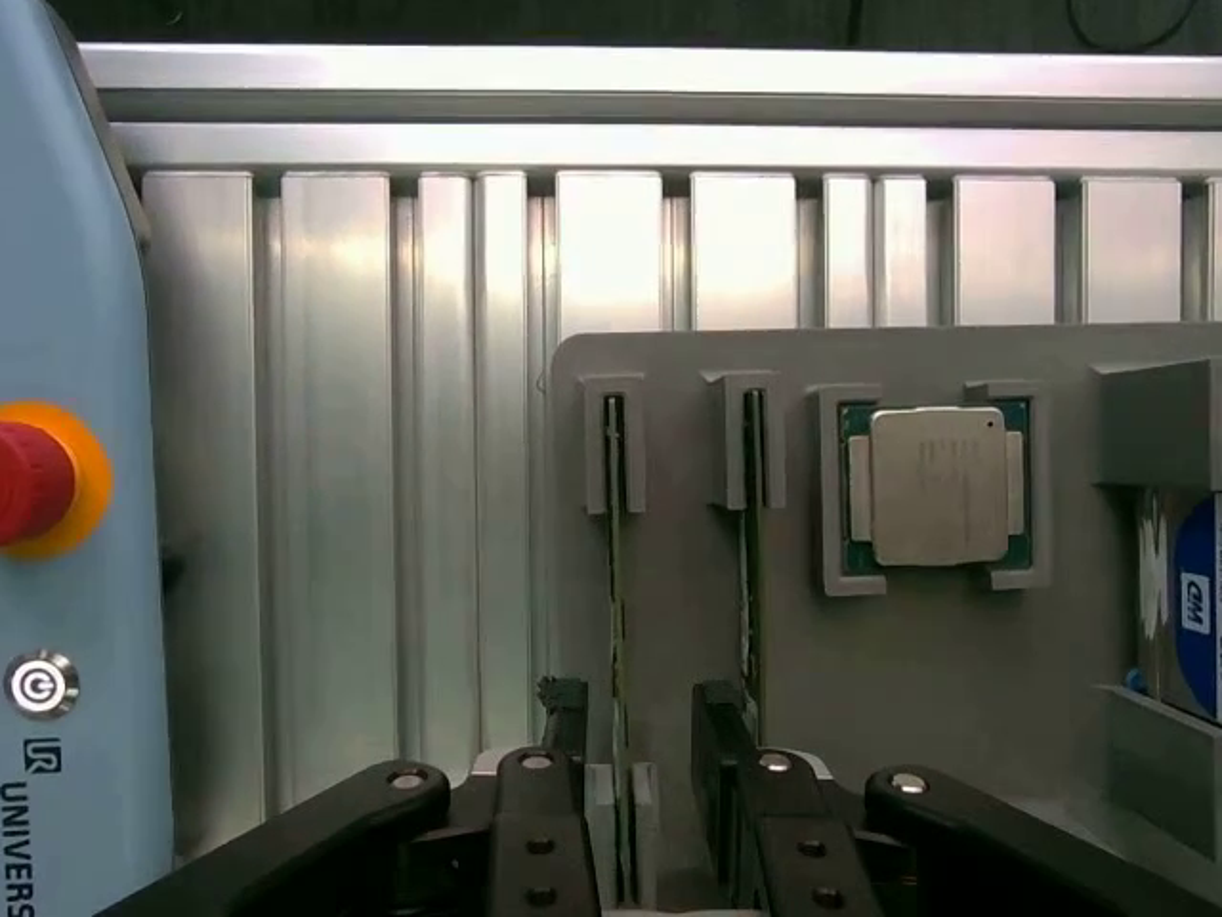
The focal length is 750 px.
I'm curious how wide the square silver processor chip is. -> 3.8cm
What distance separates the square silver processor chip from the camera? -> 20.4cm
